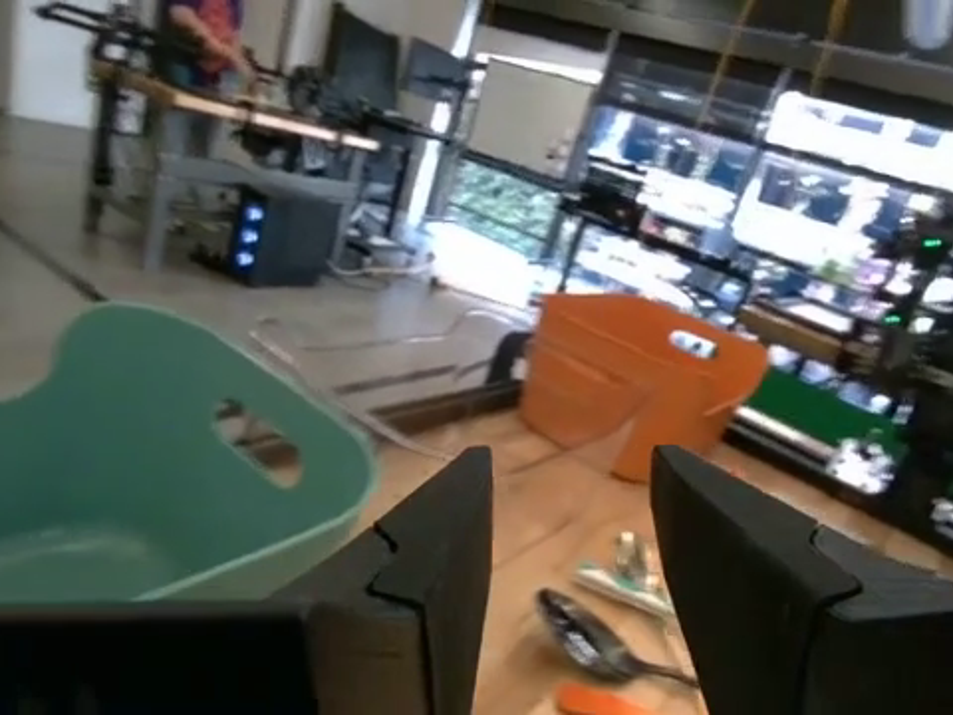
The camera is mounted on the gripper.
1. If the end effector should aim straight at the spoon at pixel x=590, y=642, what in-plane move is needed?
Right 2.9 centimeters; down 19.7 centimeters
2. Tell me the sideways offset of the teal bin at pixel x=74, y=493 relative to the end effector.
Left 22.1 centimeters
3. in my own camera frame should I move up or down so I'm pointing straight at the teal bin at pixel x=74, y=493
Down
4. Tell me how much farther the gripper must advance to line up with the teal bin at pixel x=74, y=493.
16.7 centimeters
5. Camera-to-spoon at pixel x=590, y=642 range?
33.7 centimeters
